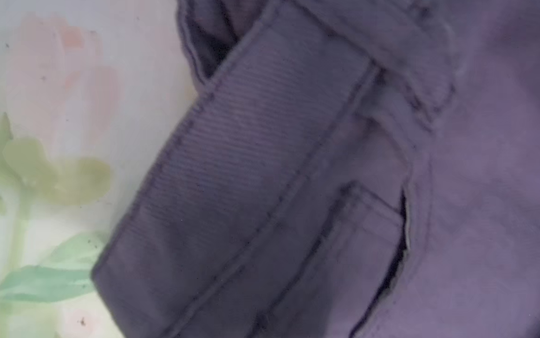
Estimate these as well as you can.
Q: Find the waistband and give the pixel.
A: 247,147
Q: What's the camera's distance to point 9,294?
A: 4.5 inches
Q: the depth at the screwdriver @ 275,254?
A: I can't see the screwdriver here.
